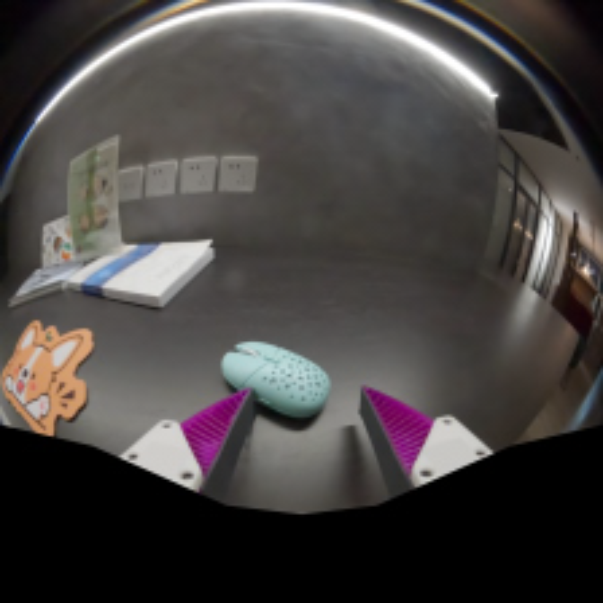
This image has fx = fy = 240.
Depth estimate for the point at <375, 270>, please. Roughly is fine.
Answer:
Approx. 54 cm
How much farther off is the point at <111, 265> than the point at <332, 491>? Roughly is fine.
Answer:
Approx. 24 cm
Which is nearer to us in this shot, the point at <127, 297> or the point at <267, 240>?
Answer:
The point at <127, 297>
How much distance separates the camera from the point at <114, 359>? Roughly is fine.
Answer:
Approx. 20 cm
